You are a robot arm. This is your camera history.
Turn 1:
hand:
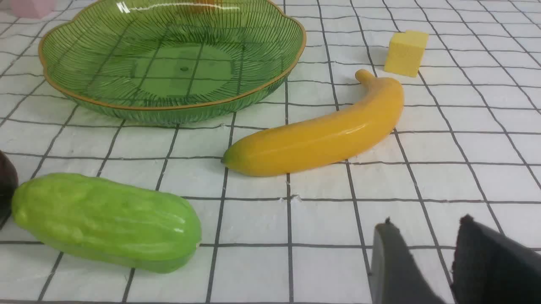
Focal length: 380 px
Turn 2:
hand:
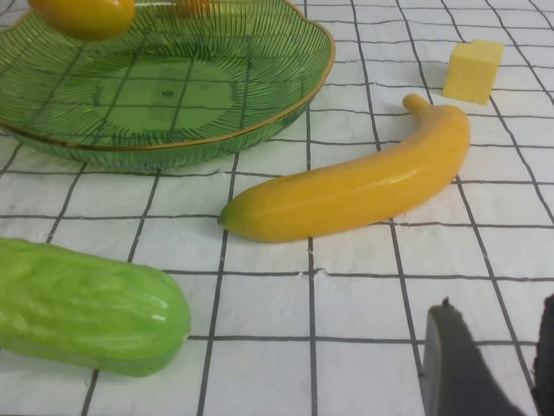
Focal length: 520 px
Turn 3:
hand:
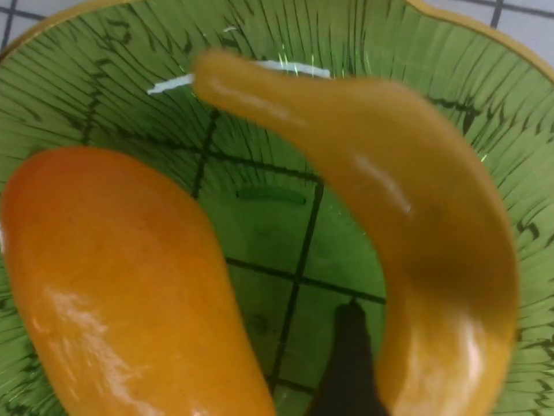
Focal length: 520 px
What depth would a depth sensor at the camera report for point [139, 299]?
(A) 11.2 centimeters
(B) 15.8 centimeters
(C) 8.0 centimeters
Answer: (B)
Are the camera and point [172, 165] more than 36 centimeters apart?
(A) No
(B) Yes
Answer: (A)
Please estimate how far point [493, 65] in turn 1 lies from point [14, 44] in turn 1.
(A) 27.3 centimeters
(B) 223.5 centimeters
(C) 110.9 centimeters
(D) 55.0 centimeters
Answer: (D)
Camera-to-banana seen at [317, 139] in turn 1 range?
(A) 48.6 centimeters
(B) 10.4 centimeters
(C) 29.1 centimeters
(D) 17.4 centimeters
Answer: (C)
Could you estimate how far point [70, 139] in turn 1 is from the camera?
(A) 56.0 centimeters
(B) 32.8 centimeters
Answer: (B)
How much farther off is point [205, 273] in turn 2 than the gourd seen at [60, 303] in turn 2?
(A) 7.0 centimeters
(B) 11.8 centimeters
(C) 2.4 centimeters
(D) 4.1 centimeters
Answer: (A)
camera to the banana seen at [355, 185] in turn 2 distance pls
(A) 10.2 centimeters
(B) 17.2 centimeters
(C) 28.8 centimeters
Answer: (C)
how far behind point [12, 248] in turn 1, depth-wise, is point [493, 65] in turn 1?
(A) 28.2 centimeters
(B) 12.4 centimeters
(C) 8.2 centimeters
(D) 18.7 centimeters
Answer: (D)
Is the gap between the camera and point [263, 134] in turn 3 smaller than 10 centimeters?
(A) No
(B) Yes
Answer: (A)
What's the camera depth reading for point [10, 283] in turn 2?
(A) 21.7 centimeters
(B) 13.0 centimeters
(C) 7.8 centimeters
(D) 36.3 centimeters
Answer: (A)
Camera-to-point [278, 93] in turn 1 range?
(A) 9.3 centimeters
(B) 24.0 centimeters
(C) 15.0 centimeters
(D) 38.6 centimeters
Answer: (D)
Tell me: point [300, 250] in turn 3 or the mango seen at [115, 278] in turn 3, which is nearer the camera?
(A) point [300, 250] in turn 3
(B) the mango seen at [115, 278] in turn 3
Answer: (B)
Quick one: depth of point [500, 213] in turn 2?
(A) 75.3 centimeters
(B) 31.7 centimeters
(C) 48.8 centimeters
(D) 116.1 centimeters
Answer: (B)
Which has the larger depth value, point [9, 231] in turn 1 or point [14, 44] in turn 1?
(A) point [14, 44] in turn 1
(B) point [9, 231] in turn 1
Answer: (A)
